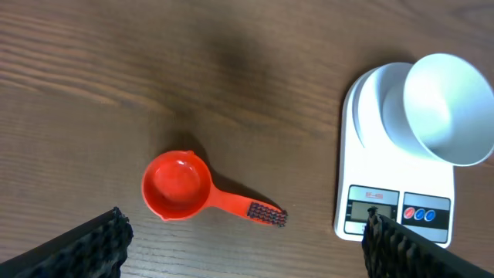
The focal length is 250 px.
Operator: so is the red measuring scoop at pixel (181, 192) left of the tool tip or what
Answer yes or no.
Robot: Yes
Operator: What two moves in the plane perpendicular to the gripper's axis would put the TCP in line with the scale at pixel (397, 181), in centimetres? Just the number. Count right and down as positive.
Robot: 17.6, 10.3
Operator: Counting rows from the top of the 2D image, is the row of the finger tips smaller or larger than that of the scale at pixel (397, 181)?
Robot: Larger
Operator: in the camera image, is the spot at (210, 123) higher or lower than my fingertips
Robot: Higher
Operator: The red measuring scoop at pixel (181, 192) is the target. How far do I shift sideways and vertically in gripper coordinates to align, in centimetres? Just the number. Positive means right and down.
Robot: -7.1, 9.3
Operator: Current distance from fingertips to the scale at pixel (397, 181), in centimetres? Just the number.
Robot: 26.8
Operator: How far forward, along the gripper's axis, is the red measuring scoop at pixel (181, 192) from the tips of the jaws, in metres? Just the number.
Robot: 0.140
